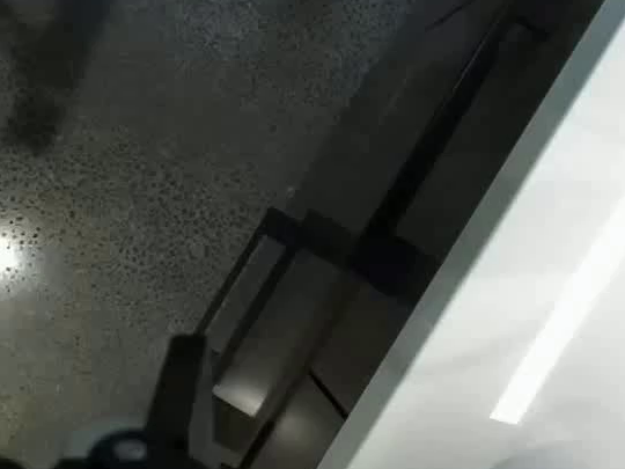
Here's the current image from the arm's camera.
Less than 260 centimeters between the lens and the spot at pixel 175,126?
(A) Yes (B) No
A

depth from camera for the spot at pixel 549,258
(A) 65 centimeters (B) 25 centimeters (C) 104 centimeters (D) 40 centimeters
D

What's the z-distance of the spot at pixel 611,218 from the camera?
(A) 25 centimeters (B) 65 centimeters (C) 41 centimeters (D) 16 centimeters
C

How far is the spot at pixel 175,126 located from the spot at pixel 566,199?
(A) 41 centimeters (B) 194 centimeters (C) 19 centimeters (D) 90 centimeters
D

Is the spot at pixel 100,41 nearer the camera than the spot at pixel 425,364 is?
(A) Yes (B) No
B

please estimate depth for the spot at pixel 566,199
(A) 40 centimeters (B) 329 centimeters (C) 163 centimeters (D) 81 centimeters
A

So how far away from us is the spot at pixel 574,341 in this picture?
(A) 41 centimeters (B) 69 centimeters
A

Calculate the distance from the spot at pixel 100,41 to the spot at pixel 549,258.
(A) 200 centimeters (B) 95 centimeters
B

